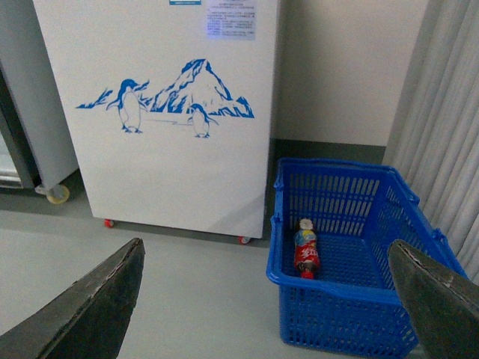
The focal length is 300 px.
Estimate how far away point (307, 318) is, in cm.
57.5
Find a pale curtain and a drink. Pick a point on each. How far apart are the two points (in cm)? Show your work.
Pale curtain: at (449, 127), depth ≈ 68.2 cm
Drink: at (306, 249), depth ≈ 79.6 cm
Offset across the image ≈ 43.3 cm
Depth offset = 79.6 - 68.2 = 11.4 cm
Straight-line distance = √(offset across the image² + depth offset²) = √(43.3² + 11.4²) = 44.8 cm
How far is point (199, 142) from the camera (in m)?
0.711
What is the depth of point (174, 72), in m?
0.638
